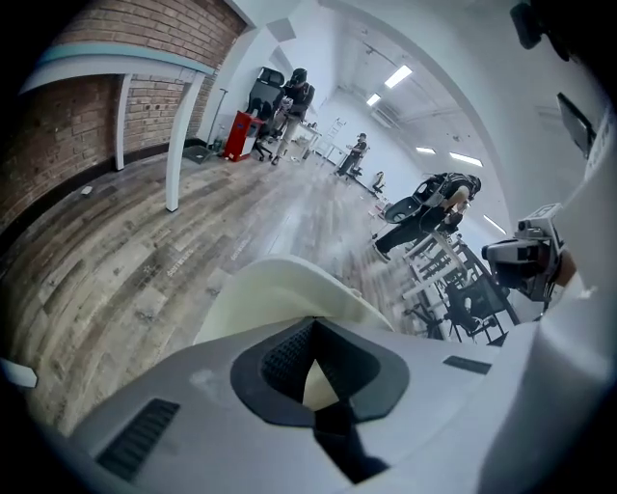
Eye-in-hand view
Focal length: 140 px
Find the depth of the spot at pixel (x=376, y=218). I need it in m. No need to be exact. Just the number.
3.4

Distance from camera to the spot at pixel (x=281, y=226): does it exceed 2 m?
No

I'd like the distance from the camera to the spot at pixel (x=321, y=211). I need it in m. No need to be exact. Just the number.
1.8

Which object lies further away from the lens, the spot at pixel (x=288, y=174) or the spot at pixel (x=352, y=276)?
spot at pixel (x=288, y=174)

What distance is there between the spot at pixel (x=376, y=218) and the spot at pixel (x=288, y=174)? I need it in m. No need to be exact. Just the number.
2.4

